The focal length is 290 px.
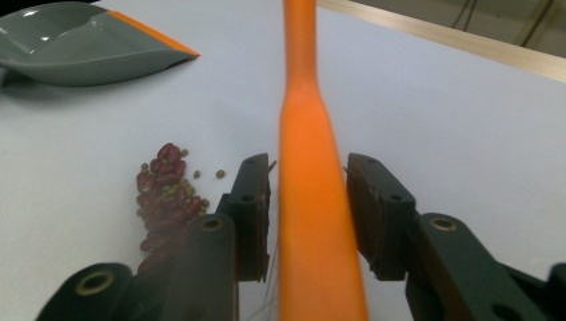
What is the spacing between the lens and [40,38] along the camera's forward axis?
1.002 ft

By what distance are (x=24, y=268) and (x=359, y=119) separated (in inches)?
8.78

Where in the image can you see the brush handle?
[310, 221]

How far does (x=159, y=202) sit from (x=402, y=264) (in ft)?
0.47

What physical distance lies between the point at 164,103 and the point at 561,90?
0.34m

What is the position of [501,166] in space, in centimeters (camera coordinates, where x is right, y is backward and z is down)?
(14.4, -18.9, 0.4)

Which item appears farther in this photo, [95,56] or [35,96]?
[95,56]

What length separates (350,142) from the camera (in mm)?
206

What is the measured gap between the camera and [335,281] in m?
0.07

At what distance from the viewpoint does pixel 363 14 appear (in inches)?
16.17

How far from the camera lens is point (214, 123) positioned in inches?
8.77

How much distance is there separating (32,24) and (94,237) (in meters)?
0.28

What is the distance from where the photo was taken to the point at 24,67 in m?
0.23

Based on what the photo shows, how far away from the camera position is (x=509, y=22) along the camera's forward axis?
1.08 metres

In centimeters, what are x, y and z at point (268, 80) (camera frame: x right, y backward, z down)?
(-1.2, -26.2, -7.1)

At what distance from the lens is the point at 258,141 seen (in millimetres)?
208

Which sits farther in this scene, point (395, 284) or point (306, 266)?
point (395, 284)

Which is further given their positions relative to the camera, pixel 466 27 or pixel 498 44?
pixel 466 27
